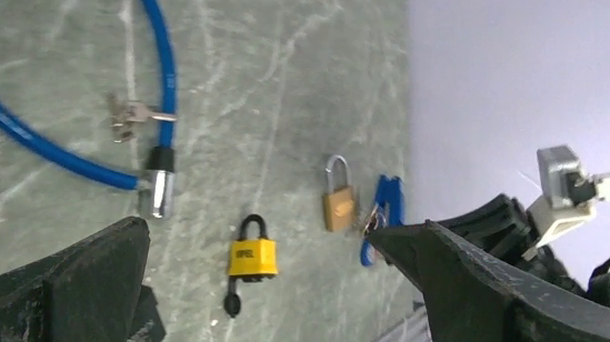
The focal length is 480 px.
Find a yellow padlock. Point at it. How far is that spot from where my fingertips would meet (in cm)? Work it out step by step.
Where the fingertips would meet: pixel (280, 228), depth: about 14.9 cm
Yellow padlock: pixel (253, 265), depth: about 47.2 cm
Forward = object depth - fingertip depth = 47.2 - 14.9 = 32.3 cm
Right of the fingertips: about -3.9 cm
Down from the fingertips: about 7.5 cm
Distance = sqrt(forward^2 + right^2 + down^2) = sqrt(32.3^2 + (-3.9)^2 + 7.5^2) = 33.4 cm
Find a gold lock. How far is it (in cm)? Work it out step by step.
Pixel: (338, 199)
Edges: (339, 154), (339, 229)
Size in pixels = 229 - 154 = 75 px
True size: about 10.6 cm
Distance = focal length * true size / size in pixels = 480 * 10.6 / 75 = 67.8 cm
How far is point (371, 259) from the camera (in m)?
0.745
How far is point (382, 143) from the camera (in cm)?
80.0
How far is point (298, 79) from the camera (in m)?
0.602
